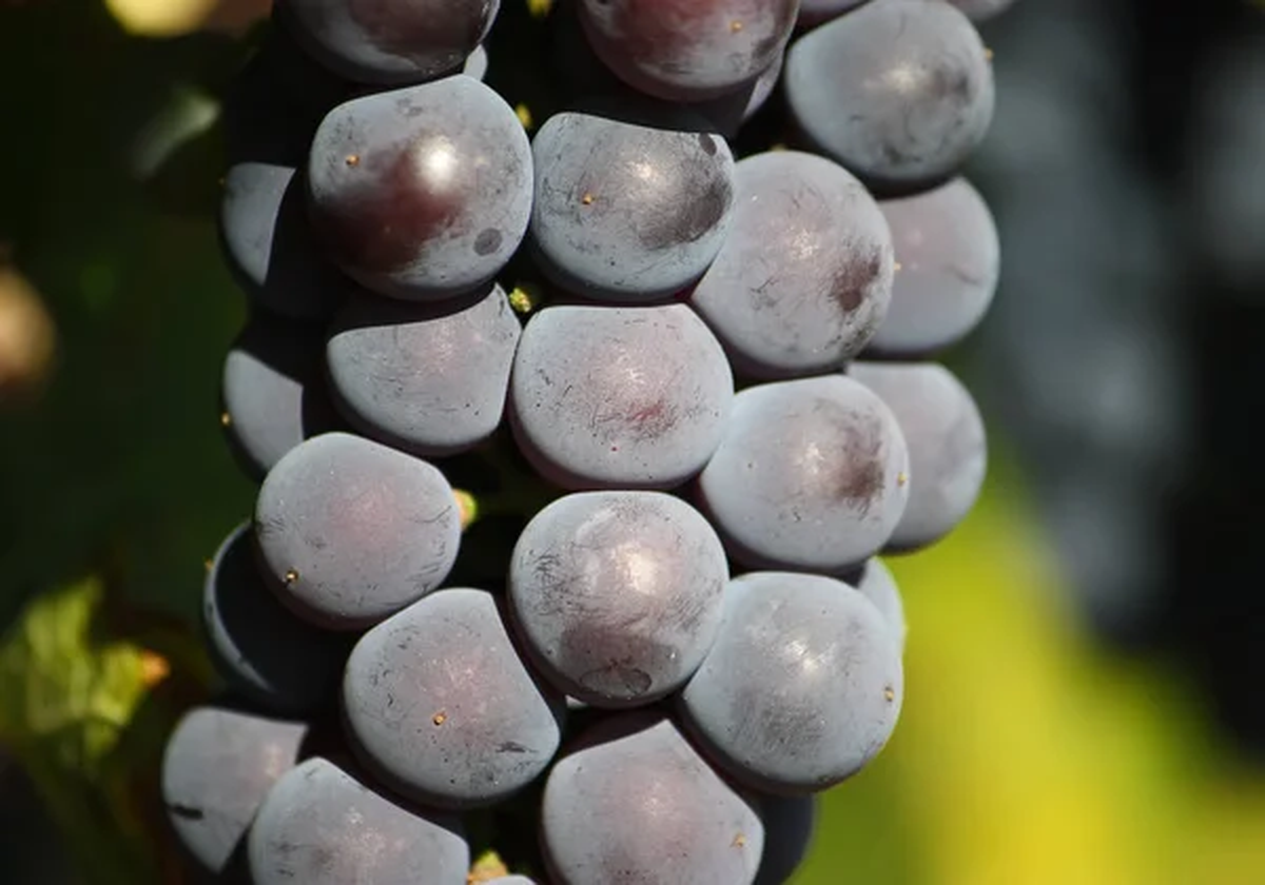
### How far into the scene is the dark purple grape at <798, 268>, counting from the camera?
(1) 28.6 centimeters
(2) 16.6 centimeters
2

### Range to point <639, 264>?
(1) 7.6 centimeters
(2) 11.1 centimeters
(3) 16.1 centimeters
3

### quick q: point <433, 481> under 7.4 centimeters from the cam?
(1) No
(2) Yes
1

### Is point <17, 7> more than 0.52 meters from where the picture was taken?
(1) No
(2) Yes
1

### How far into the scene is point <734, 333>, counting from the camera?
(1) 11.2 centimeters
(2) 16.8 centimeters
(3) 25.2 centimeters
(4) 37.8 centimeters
2

